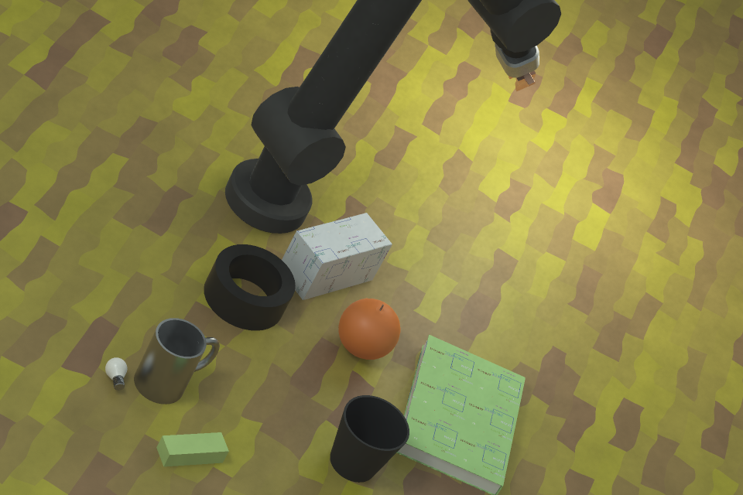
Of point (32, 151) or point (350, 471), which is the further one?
point (32, 151)

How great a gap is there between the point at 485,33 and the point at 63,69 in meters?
0.814

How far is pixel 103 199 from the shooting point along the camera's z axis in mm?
2884

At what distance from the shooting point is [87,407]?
2.606 m

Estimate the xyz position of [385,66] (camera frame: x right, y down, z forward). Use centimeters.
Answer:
(2.3, -29.0, 335.7)

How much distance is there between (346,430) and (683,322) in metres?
0.755

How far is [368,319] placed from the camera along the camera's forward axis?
2810 millimetres

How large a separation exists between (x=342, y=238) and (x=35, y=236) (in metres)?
0.422

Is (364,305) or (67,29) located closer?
(364,305)

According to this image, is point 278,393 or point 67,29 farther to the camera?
point 67,29

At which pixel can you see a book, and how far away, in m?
(462, 415), 2.822 m

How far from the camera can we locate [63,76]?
119.44 inches

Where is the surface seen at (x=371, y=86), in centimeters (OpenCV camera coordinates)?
(-0.1, -25.5, 330.5)

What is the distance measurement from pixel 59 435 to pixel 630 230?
1.115m

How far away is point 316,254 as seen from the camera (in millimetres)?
2856

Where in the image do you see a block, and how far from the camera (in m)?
(192,449), 2.592 m

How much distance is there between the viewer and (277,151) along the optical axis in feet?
9.469

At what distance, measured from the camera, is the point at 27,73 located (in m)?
3.007

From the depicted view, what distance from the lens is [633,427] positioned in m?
2.976
